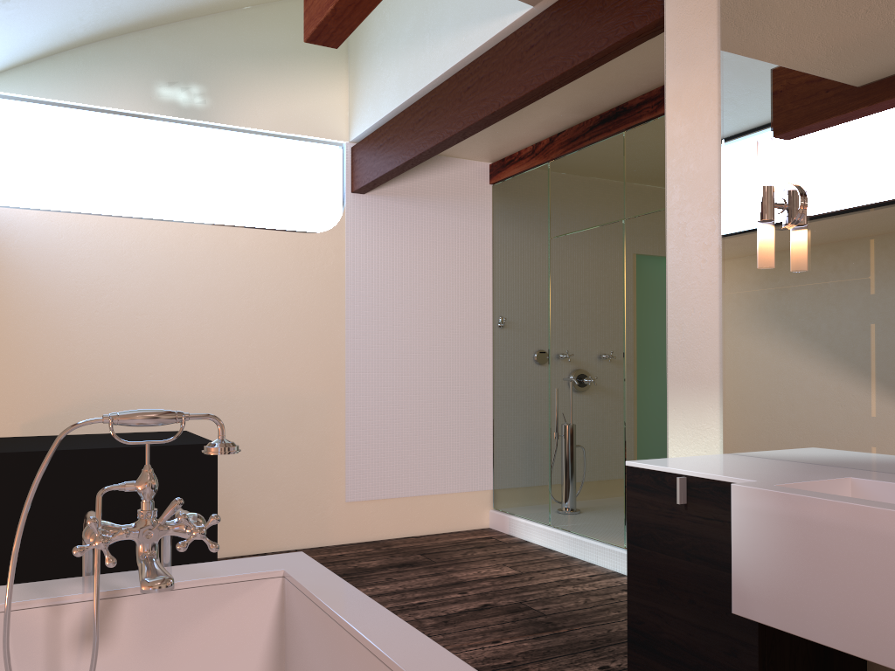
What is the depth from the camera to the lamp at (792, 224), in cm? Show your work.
Edge pixels: (793, 184), (793, 272)
Actual span parallel to the image plane ≈ 22.5 cm
Span in the image = 272 - 184 = 88 px
Focal length ≈ 770 px
Depth = focal length × actual span / span in the image = 770 × 22.5 / 88 = 196.9 cm
